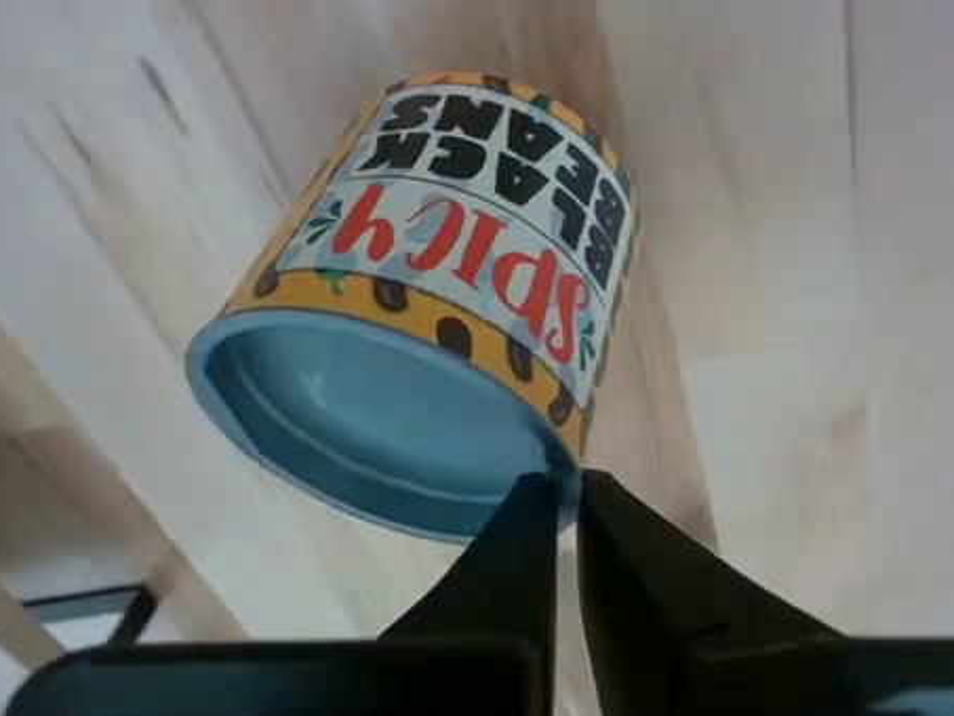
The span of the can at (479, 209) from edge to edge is 5.6 centimetres.
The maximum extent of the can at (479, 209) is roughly 8.0 centimetres.
